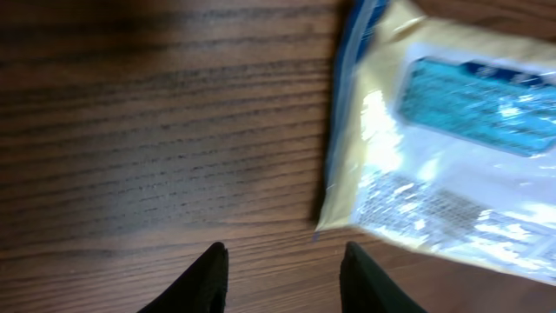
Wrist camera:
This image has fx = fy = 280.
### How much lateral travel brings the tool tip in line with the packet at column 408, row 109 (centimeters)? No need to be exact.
6 to the right

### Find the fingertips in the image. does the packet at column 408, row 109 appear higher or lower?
higher

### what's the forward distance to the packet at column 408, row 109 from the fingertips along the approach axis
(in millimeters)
64

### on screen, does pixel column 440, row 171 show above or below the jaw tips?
above

